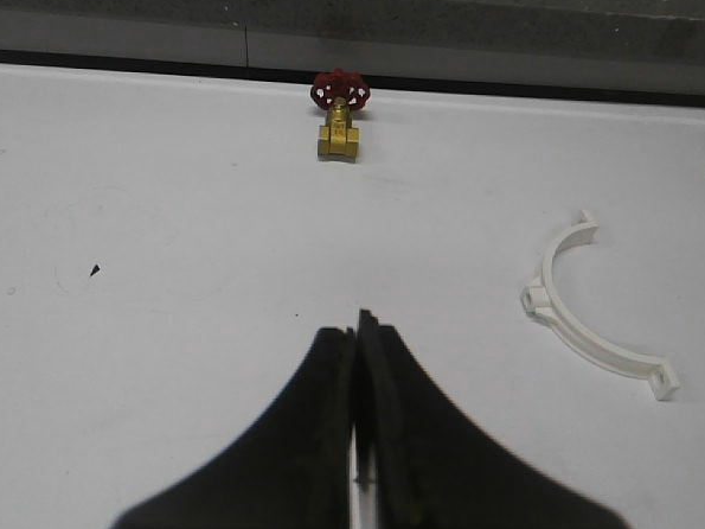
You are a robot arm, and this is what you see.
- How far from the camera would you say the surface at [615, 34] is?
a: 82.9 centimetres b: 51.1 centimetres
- b
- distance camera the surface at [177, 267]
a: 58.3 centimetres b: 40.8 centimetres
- b
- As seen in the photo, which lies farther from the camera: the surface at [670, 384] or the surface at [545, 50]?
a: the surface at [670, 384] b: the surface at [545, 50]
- b
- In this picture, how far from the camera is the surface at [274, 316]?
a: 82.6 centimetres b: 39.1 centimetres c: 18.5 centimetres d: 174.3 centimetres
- b
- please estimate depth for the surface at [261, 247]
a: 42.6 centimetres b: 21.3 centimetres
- a
